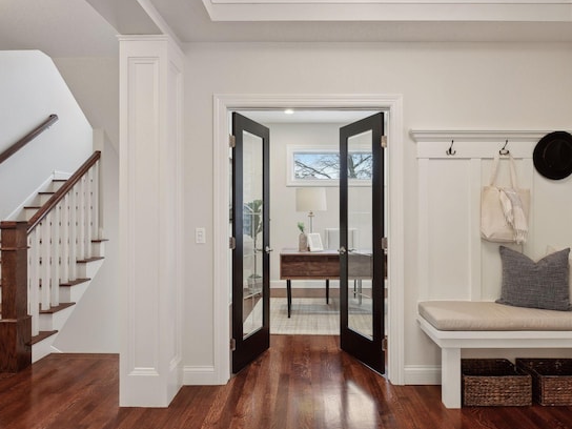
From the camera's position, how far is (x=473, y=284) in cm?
287

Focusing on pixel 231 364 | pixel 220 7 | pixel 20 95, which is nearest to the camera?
pixel 220 7

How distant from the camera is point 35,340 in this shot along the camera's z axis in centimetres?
339

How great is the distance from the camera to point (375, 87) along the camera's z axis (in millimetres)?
2926

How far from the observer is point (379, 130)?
308cm

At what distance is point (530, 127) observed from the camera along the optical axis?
2.86 meters

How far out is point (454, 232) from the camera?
2892 mm

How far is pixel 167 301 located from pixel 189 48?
1.83 meters

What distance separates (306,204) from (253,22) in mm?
2684

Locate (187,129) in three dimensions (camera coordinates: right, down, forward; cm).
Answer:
(-72, -63, 297)

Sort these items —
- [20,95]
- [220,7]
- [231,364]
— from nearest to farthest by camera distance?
1. [220,7]
2. [231,364]
3. [20,95]

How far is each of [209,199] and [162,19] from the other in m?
1.22

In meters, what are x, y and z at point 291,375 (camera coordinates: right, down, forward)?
(0.05, 1.24, 3.06)

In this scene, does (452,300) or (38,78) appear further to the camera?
(38,78)

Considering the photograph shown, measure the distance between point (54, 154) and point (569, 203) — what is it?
5432 millimetres

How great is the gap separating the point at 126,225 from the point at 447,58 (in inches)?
101

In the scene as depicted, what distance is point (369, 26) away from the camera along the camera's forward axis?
2.67 m

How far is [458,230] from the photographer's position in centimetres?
289

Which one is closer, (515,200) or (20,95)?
(515,200)

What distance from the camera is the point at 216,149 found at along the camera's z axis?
2.96 m

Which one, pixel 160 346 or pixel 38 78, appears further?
pixel 38 78

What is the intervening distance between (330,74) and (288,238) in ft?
12.6

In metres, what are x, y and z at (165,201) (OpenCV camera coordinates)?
(-0.78, -0.09, 2.63)
